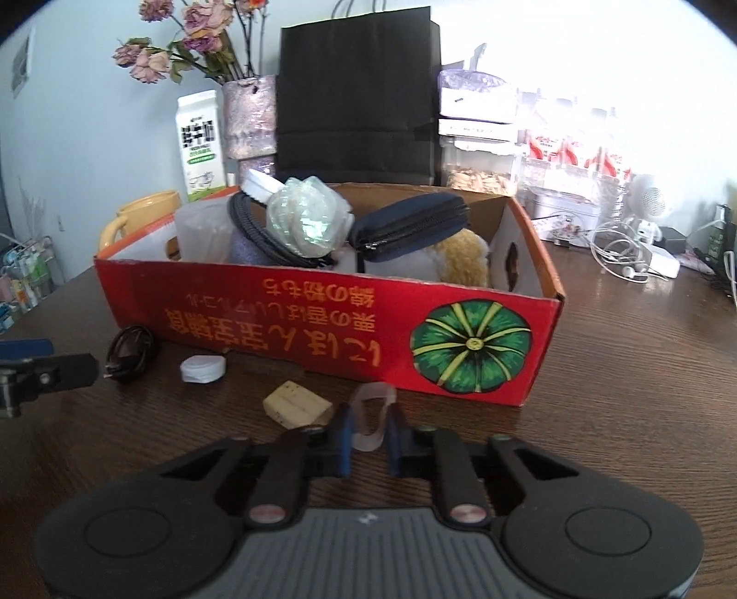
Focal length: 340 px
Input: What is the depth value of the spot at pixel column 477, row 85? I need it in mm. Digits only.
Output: 335
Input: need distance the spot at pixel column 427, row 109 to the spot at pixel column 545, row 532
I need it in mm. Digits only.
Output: 482
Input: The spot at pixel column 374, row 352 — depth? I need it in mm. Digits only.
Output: 180
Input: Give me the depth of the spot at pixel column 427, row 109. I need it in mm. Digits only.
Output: 389
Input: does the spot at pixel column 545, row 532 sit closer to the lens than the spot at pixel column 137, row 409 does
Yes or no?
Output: yes
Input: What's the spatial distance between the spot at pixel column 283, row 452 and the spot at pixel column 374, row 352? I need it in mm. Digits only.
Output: 105
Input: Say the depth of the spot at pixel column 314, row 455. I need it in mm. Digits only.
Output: 86
